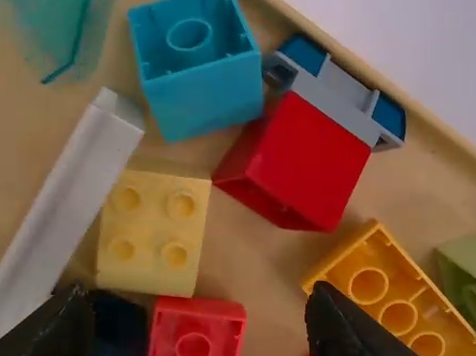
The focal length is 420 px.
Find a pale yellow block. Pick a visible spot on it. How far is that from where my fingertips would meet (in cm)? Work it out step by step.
Where the fingertips would meet: at (198, 305), depth ≈ 9.5 cm
Pale yellow block: at (153, 233), depth ≈ 13.1 cm
Forward = object depth - fingertip depth = 13.1 - 9.5 = 3.6 cm
Right of the fingertips ≈ -1.4 cm
Down from the fingertips ≈ -1.0 cm
Total distance = √(forward² + right² + down²) = √(3.6² + (-1.4)² + (-1.0)²) = 4.0 cm
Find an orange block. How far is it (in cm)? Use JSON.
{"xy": [394, 298], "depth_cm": 13.7}
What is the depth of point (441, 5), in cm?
14.0
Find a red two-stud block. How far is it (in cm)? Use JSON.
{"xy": [192, 353], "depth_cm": 14.8}
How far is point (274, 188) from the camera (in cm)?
11.8
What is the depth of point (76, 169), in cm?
10.4
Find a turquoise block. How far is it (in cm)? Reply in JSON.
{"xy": [203, 97], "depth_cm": 11.7}
